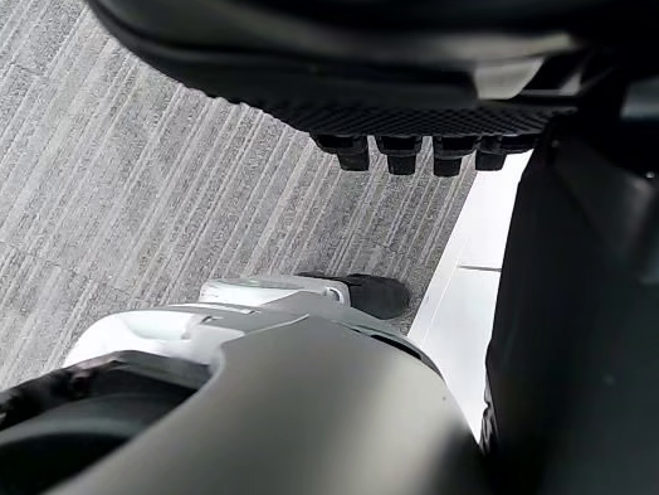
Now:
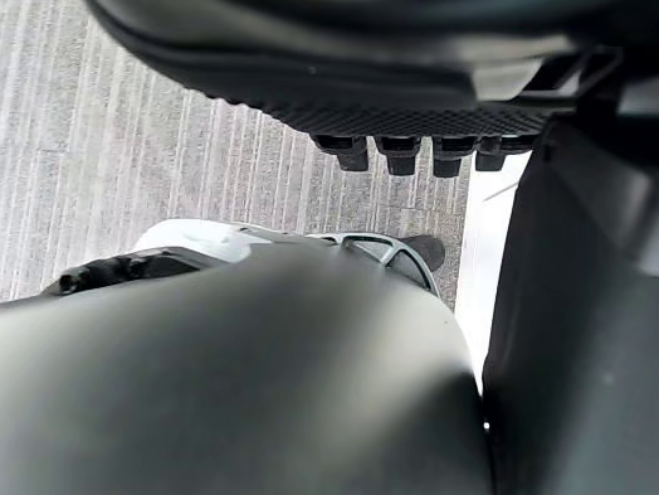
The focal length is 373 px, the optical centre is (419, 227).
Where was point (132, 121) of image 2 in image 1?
[126, 69]
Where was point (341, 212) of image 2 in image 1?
[314, 229]
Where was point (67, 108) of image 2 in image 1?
[60, 33]
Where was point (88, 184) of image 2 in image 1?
[55, 118]
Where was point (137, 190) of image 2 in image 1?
[106, 141]
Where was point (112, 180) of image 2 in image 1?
[82, 122]
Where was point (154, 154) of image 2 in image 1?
[137, 110]
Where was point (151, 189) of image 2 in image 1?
[122, 145]
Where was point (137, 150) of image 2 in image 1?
[121, 100]
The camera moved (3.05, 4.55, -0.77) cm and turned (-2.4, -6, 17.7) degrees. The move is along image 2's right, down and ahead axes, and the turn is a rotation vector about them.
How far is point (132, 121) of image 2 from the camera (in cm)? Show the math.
Match in image 1: (126, 69)
Lens distortion: small
Without the rotation = (126, 69) rotated by (2.4, 6, -17.7) degrees = (148, 149)
Shift in y = 149 - 121 = 28 px
Pixels from centre = 149 - 227 = -78 px
Depth = (focal length × move down - pixels from centre × move ahead) / shift = (373 × 4.55 - (-78) × (-0.77)) / 28 = (1697.15 - 60.06) / 28 = 1637.09 / 28 = 58.5 cm
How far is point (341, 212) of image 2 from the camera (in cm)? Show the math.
Match in image 1: (314, 229)
Lens distortion: small
Without the rotation = (314, 229) rotated by (2.4, 6, -17.7) degrees = (358, 239)
Shift in y = 239 - 212 = 27 px
Pixels from centre = 239 - 227 = 12 px
Depth = (focal length × move down - pixels from centre × move ahead) / shift = (373 × 4.55 - 12 × (-0.77)) / 27 = (1697.15 - (-9.24)) / 27 = 1706.39 / 27 = 63.2 cm
